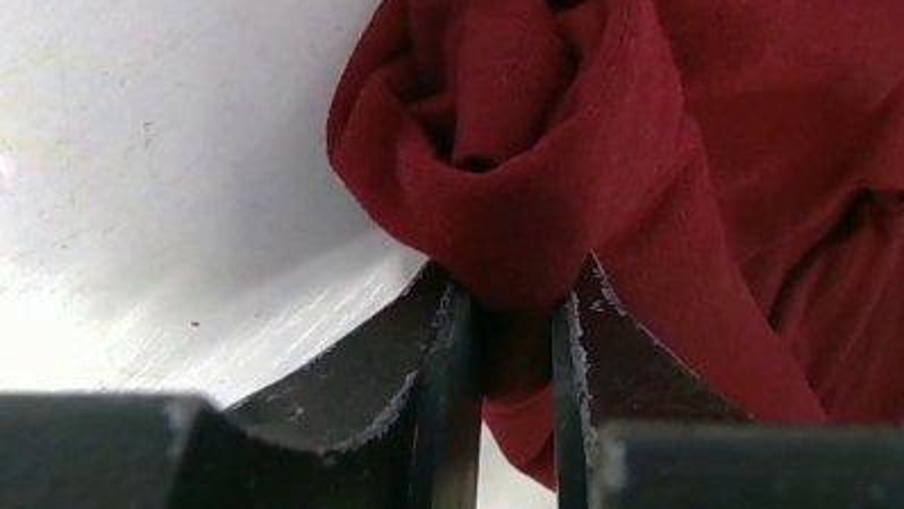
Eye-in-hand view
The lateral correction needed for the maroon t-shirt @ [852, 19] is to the right.
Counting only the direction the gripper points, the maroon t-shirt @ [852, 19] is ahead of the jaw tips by 5.0 centimetres.
